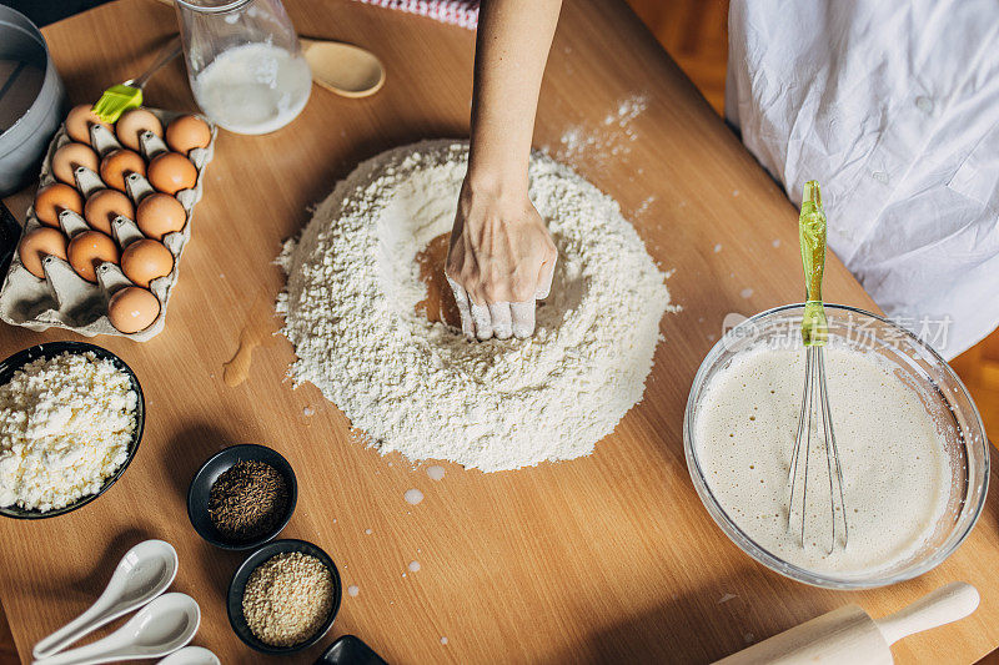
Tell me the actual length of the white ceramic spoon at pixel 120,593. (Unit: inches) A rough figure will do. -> Around 5 in
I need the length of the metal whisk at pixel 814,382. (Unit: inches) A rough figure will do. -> Around 12 in
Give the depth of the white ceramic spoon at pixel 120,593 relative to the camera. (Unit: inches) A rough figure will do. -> Around 27 in
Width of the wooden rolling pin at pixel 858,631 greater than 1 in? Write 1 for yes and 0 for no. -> 1
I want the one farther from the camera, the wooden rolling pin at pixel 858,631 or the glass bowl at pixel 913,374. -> The glass bowl
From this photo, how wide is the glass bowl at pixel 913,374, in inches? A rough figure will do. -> Around 10 in
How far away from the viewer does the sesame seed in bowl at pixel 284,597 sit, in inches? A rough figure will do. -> Around 26 in
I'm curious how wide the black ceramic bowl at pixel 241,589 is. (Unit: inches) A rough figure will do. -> Around 4 in
